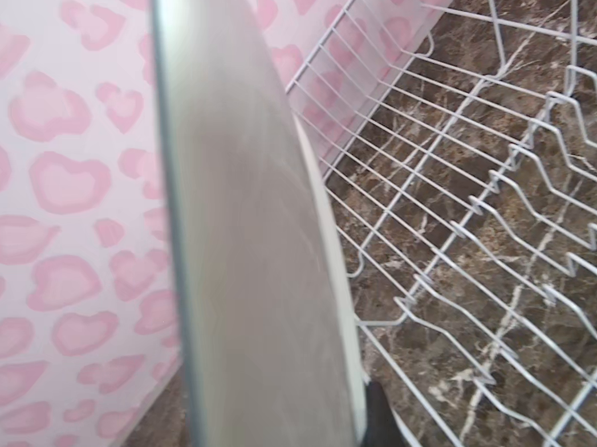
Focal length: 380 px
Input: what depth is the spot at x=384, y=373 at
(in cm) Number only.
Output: 39.1
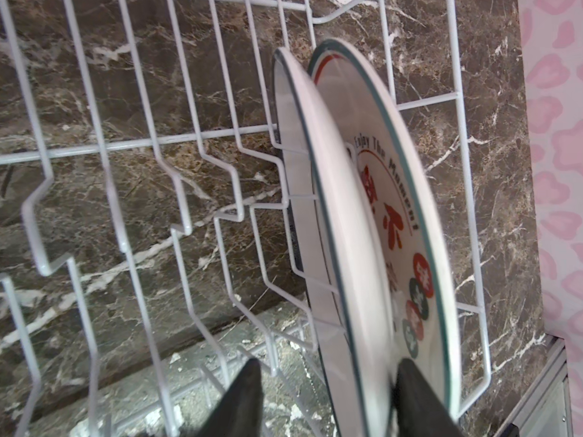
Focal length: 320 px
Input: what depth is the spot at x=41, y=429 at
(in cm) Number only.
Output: 20.8
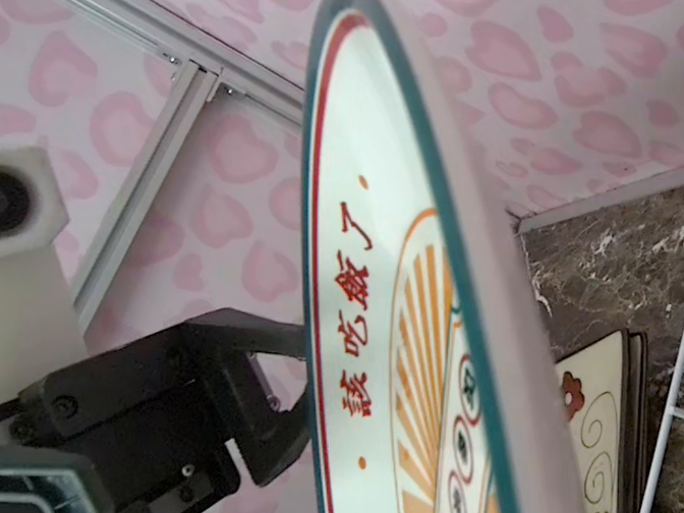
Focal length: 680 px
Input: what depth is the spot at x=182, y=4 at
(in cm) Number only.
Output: 79.7
